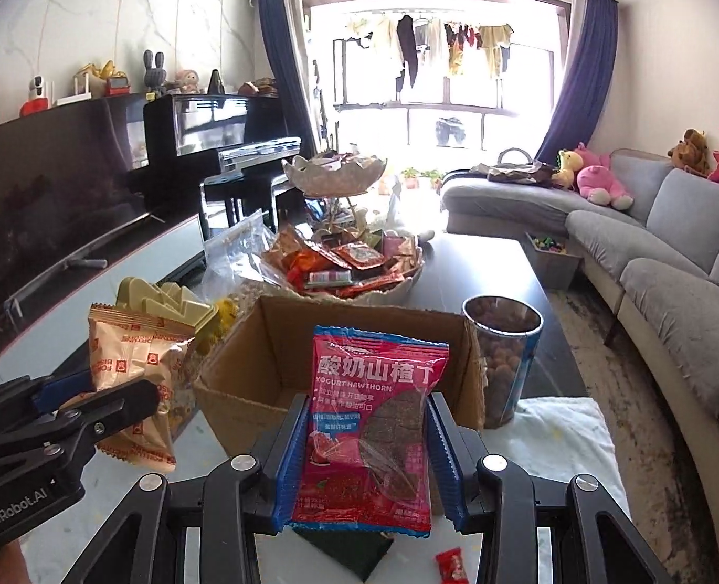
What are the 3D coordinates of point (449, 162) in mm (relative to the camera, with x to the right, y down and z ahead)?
(1126, -1653, 3774)

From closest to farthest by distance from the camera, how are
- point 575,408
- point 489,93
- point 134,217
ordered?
1. point 575,408
2. point 134,217
3. point 489,93

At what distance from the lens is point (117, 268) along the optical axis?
105.7 cm

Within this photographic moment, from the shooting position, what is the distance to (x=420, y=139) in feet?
12.46

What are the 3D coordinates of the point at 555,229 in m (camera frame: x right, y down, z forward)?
(1.083, -0.368, 1.542)

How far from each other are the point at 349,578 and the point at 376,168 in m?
0.57

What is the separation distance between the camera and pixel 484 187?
167.2 cm

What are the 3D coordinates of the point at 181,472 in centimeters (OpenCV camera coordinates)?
(-21.2, 20.7, 29.4)

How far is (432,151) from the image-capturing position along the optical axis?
3.78 metres

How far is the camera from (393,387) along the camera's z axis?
0.344 feet

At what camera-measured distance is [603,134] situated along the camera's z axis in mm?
1853

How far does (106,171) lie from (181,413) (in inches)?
64.90

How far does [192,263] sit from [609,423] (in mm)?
1945

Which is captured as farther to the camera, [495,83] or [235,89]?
[495,83]

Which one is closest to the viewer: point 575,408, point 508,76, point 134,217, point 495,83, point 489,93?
point 575,408

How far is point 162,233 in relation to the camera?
1.32m

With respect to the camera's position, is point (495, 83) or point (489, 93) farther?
point (489, 93)

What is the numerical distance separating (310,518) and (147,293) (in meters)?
0.36

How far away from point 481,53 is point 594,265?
257.3cm

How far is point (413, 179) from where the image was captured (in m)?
3.74

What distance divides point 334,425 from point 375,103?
4279mm

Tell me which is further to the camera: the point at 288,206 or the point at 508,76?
the point at 508,76

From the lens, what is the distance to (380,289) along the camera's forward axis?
0.48 m
